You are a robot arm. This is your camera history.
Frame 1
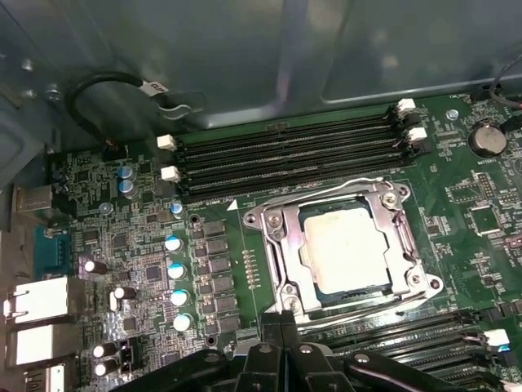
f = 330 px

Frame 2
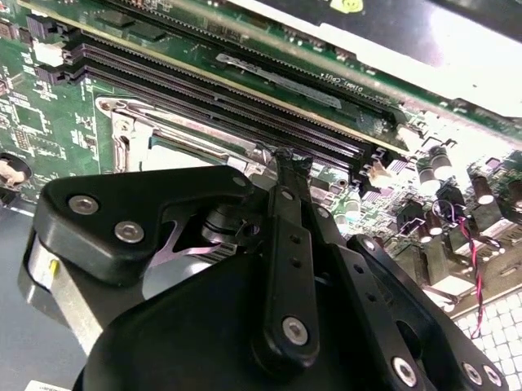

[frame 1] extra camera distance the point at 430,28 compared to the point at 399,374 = 6.6 cm
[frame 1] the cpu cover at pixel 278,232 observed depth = 18.3 cm
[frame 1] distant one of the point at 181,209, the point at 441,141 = the point at 441,141
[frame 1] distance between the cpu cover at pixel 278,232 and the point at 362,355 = 8.7 cm
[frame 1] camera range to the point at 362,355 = 10.6 cm
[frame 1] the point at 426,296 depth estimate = 17.7 cm
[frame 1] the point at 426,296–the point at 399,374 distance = 9.5 cm
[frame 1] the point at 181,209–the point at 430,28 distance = 16.0 cm
